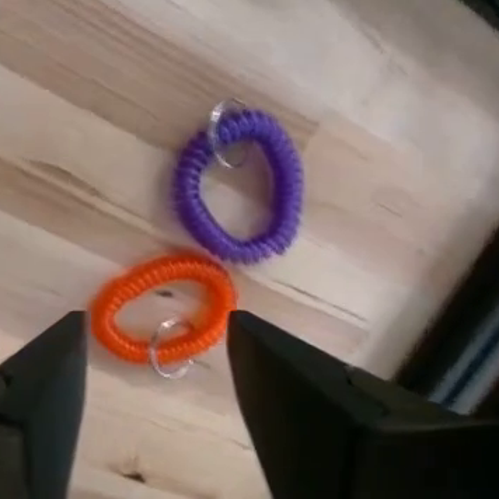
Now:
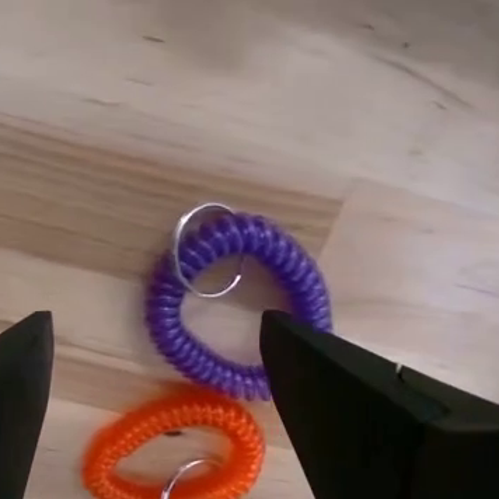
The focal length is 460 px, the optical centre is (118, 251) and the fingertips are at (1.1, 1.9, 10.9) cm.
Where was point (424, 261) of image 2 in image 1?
[360, 181]
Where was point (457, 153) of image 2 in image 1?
[392, 107]
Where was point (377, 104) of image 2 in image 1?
[351, 59]
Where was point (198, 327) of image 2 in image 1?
[208, 200]
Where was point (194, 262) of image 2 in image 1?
[224, 138]
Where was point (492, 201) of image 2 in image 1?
[408, 146]
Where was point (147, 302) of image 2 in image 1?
[176, 170]
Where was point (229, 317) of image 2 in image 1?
[228, 196]
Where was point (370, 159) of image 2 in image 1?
[340, 97]
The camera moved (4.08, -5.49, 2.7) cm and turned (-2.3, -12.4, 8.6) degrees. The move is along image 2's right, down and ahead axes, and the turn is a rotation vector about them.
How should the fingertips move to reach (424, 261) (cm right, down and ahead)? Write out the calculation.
Same point in image 1: (360, 181)
Lens distortion: small
With the camera's turn undone = (360, 181) rotated by (2.3, 12.4, -8.6) degrees = (491, 100)
Shift in y = 100 − 261 = -161 px
Pixels from centre = 100 − 251 = -151 px
Depth = (focal length × move down − pixels from centre × move ahead) ÷ shift = (460 × (-5.49) − (-151) × 2.7) ÷ (-161) = (-2525.4 − (-407.7)) ÷ (-161) = -2117.7 ÷ (-161) = 13.2 cm
Right of the camera = (x − centre x) × depth ÷ focal length = (424 − 118) × 13.2 ÷ 460 = 8.8 cm
Down from the camera = (y − centre y) × depth ÷ focal length = (261 − 251) × 13.2 ÷ 460 = 0.3 cm
From the fingertips = (right, down, depth) − fingertips = (8.8, 0.3, 13.2) − (1.1, 1.9, 10.9) = (7.7, -1.6, 2.3) cm
If I closed now, would that point be between the fingertips? no
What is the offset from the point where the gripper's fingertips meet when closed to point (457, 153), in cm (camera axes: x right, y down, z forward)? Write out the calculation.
Same point in image 1: (392, 107)
Lens distortion: small
With the camera's turn undone = (392, 107) rotated by (2.3, 12.4, -8.6) degrees = (523, 4)
Shift in y = 4 − 153 = -149 px
Pixels from centre = 4 − 251 = -247 px
Depth = (focal length × move down − pixels from centre × move ahead) ÷ shift = (460 × (-5.49) − (-247) × 2.7) ÷ (-149) = (-2525.4 − (-666.9)) ÷ (-149) = -1858.5 ÷ (-149) = 12.5 cm
Right of the camera = (x − centre x) × depth ÷ focal length = (457 − 118) × 12.5 ÷ 460 = 9.2 cm
Down from the camera = (y − centre y) × depth ÷ focal length = (153 − 251) × 12.5 ÷ 460 = -2.7 cm
From the fingertips = (right, down, depth) − fingertips = (9.2, -2.7, 12.5) − (1.1, 1.9, 10.9) = (8.1, -4.6, 1.6) cm
If I closed now, would that point be between the fingertips? no
